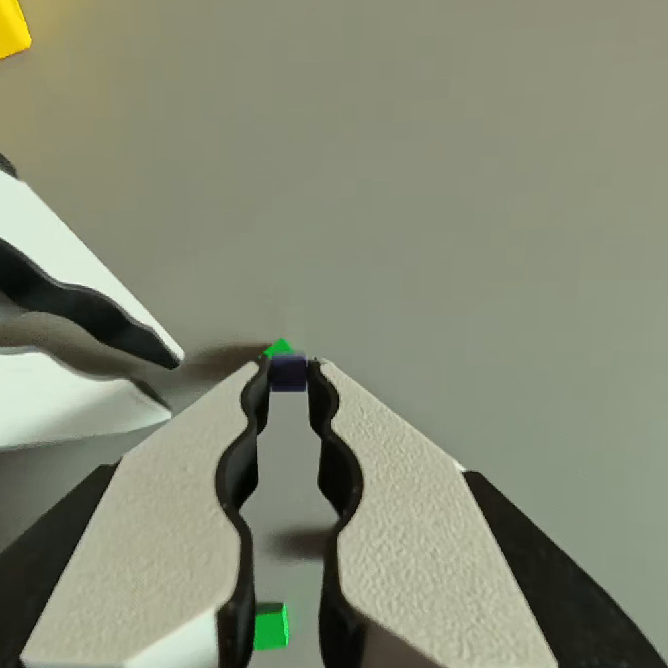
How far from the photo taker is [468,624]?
0.214 ft

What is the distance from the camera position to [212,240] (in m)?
0.187

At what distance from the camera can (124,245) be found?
0.185 metres

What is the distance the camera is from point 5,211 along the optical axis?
0.124 m

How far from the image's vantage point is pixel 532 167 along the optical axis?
19.6 cm

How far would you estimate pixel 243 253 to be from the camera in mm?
186

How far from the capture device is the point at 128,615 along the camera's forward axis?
6.3cm

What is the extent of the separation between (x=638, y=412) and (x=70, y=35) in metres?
0.231

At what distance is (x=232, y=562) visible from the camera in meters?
0.072

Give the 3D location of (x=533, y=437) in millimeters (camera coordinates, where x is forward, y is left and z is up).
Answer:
(175, -63, -35)

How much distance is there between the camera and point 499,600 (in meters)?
0.069

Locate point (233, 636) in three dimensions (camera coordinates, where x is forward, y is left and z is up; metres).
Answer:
(0.065, 0.013, -0.040)

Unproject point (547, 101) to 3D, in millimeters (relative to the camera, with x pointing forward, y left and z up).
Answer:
(201, -70, 75)
